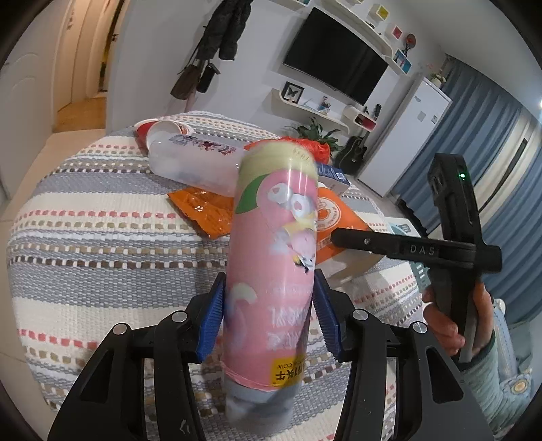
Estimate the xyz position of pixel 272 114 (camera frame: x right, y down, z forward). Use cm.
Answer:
(2.1, -103.7, 177.5)

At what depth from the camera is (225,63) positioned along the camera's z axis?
1.26 m

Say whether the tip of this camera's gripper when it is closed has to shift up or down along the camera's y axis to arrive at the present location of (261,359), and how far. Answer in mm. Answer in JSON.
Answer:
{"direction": "down", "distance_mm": 29}

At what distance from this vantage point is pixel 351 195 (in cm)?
40.8

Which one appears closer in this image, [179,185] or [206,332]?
[206,332]

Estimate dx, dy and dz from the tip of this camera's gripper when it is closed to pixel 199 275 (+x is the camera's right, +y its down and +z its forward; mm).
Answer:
(-62, 10, 42)

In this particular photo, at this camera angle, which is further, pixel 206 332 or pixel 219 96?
pixel 219 96

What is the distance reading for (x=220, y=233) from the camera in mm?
205

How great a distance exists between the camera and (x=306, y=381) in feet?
0.47

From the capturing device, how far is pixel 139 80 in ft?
3.52

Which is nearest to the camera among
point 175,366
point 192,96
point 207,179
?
point 175,366

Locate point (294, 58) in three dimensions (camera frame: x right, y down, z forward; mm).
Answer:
(197, -1385, 1332)

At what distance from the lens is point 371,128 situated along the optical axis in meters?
2.08

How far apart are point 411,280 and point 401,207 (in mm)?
2880

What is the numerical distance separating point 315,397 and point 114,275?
0.664ft

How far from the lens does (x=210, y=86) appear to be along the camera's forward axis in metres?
1.37

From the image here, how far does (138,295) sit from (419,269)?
74.3cm

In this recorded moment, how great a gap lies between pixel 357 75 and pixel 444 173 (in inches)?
86.16

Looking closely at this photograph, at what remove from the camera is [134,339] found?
6.2 centimetres

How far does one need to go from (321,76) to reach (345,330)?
2071 millimetres

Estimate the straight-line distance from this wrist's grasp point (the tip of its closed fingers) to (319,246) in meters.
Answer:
0.08

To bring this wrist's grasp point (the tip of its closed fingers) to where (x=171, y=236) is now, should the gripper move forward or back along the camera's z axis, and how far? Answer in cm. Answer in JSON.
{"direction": "forward", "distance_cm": 5.3}

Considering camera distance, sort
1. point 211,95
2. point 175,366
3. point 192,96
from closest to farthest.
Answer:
point 175,366 → point 192,96 → point 211,95

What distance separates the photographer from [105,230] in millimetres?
152

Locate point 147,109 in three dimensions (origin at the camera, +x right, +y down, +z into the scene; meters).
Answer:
(-0.999, -0.938, 1.292)

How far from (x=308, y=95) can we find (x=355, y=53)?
682mm

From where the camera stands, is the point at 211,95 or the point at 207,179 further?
the point at 211,95
